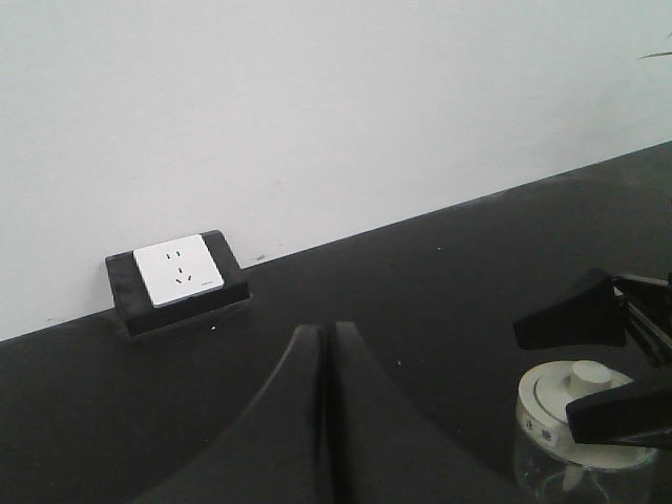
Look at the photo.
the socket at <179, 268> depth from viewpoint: 24.7 in.
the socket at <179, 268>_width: 3.4 in.
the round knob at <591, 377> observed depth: 11.8 in.
